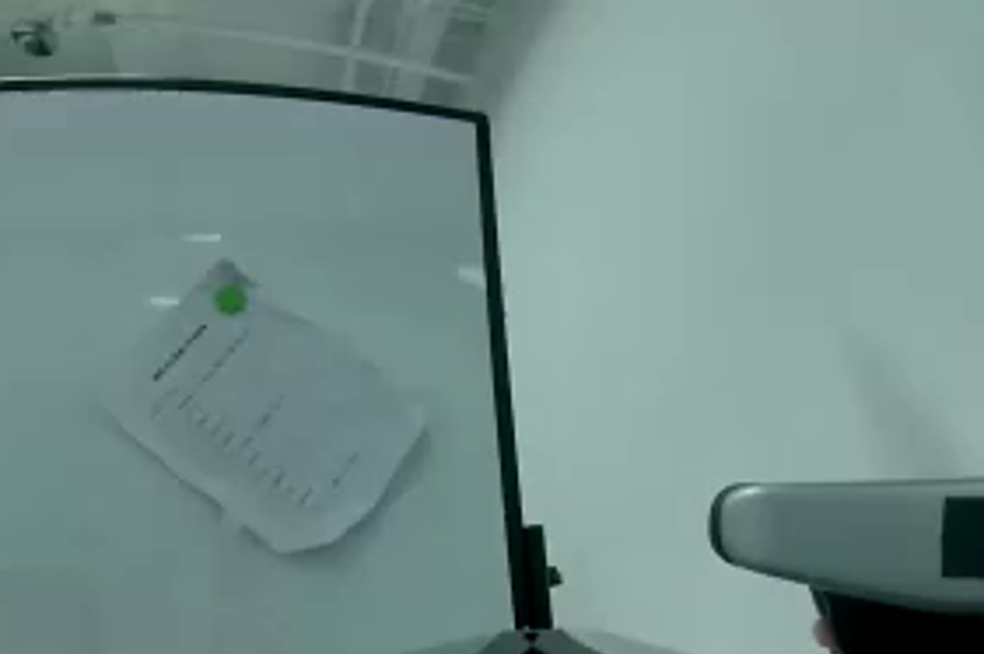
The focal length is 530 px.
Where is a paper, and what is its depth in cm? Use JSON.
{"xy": [271, 417], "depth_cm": 51.2}
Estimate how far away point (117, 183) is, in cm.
52.1
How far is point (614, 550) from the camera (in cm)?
114.5
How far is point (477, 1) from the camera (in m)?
2.152
